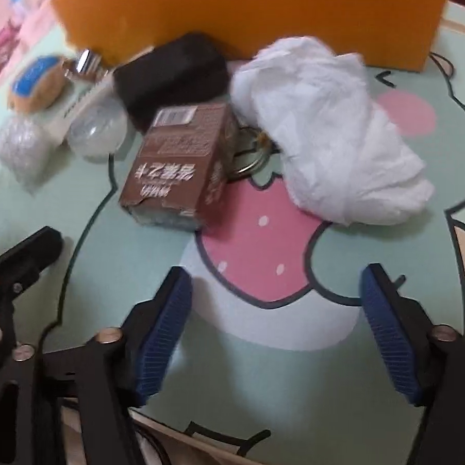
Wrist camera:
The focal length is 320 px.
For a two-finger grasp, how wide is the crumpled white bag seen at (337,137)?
It measures about 4.7 centimeters.
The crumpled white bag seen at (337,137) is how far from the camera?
Depth: 11.4 centimeters.
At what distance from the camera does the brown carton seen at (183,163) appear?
Maybe 12.4 centimeters.
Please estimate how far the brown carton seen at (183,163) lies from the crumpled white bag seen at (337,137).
My estimate is 6.1 centimeters.
